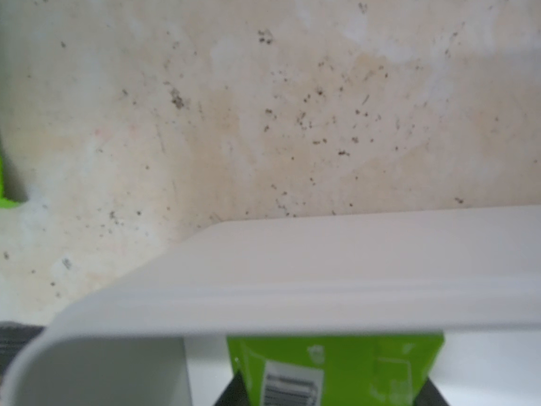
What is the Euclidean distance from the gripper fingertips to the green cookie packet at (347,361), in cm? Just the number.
3.1

